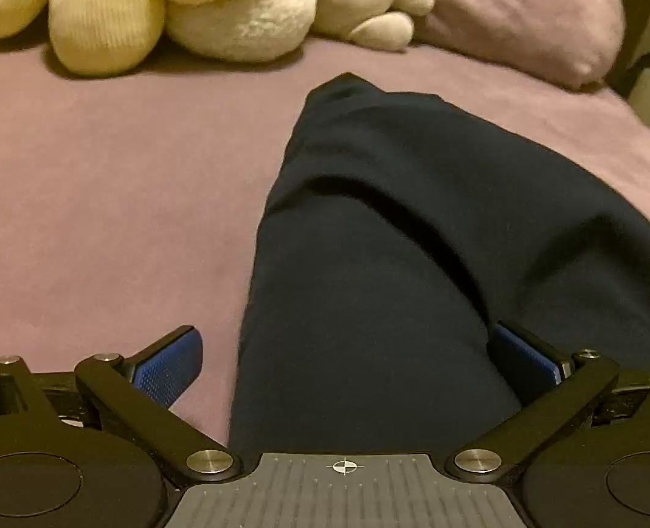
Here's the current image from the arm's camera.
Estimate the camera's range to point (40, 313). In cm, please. Looks like 20.0 cm.
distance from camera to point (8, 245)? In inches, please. Roughly 8.9 in from the viewpoint.
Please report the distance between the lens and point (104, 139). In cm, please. About 31.7 cm.
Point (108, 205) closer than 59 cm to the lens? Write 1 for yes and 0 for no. 1
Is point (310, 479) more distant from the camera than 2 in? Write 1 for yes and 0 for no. 1
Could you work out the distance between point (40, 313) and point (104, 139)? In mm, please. roughly 171 mm
